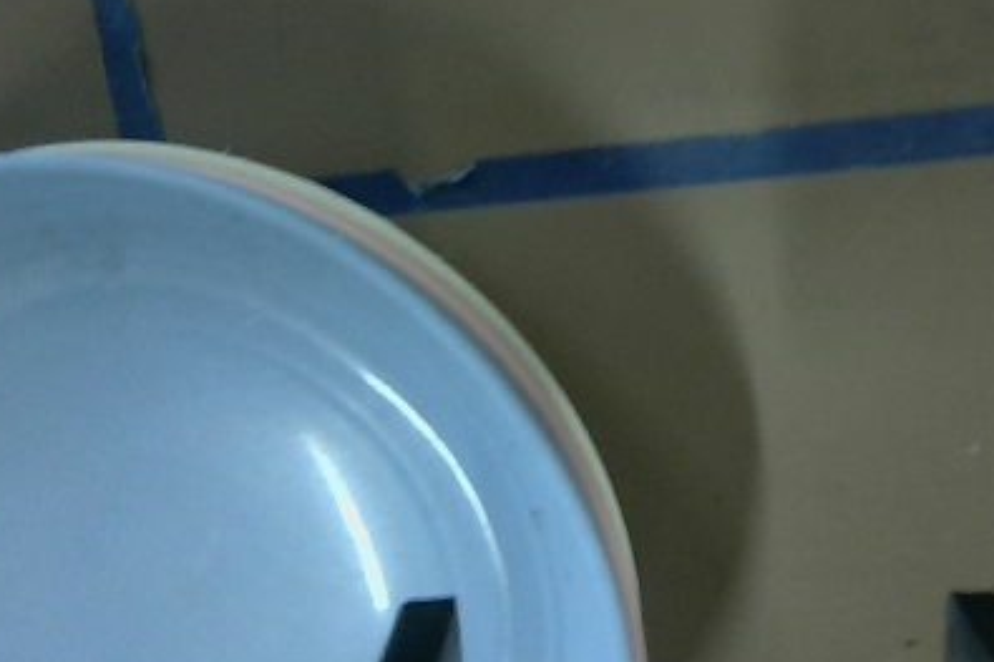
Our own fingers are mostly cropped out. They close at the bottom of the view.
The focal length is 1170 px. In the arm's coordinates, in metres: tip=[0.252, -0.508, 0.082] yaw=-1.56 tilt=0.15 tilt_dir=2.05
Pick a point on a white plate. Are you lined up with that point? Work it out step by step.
White plate: at (147, 436)
Spot straight below the gripper: (725, 429)
Gap right in the image: about -0.126 m
Gap up in the image: about -0.002 m
Image right, in the arm's axes = (cos(yaw), sin(yaw)) = (cos(-1.56), sin(-1.56)) = (0.011, -1.000)
Image up, in the arm's axes = (-sin(yaw), cos(yaw)) = (1.000, 0.011)
Move = gap right * image right + gap up * image up = -0.126 * (0.011, -1.000) + (-0.002) * (1.000, 0.011) = (-0.003, 0.126) m
Target = tip + move = (0.252, -0.508) + (-0.003, 0.126) = (0.249, -0.382) m
Length of the move = sqrt((-0.003)^2 + 0.126^2) = 0.126 m
Lined up (within 0.02 m)? 0.126 >= 0.02, so no
